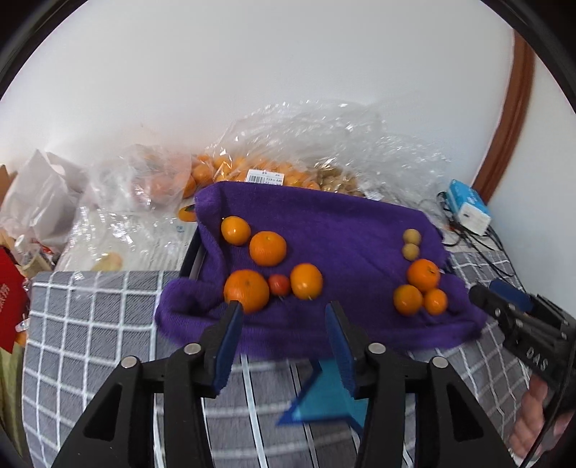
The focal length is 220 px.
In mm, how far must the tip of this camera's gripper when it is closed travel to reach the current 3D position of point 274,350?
59

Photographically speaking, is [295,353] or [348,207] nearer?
[295,353]

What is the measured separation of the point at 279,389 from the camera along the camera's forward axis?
6.25 inches

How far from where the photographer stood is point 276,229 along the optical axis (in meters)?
0.281

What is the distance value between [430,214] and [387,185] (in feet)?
0.431

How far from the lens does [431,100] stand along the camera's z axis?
31.2 centimetres

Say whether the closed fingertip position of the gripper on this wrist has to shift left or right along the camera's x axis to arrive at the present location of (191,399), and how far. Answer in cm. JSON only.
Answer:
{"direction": "left", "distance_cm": 2.7}

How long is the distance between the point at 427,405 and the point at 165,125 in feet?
1.557

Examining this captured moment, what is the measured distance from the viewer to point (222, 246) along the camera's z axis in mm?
239

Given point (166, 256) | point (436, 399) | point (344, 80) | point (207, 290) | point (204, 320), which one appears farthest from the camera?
point (344, 80)

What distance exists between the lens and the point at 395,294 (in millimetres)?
216

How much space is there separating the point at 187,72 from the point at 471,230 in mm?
656

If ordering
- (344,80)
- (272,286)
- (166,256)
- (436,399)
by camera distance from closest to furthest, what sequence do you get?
1. (436,399)
2. (272,286)
3. (166,256)
4. (344,80)

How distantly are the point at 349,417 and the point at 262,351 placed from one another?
9.8 cm

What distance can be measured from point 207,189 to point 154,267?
121 mm

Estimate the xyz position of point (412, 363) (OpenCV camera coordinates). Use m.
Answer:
(0.049, 0.044, 0.066)

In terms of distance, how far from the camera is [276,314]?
0.657 feet

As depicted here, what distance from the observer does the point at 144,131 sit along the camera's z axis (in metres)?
0.317

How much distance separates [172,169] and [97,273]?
0.179 metres

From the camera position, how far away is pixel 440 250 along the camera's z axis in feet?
0.834

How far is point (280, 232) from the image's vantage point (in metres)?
0.278

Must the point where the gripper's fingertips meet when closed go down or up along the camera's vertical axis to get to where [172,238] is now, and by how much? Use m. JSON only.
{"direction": "up", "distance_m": 0.048}

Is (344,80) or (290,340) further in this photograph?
(344,80)

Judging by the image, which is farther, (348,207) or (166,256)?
(348,207)

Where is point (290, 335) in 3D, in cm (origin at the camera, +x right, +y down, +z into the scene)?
(0.5, 6.5, 15.9)

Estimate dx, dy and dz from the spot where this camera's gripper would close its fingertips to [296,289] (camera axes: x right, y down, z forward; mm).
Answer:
(12, 3, 74)

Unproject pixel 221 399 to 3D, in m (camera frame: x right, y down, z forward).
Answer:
(-0.051, 0.122, 0.146)
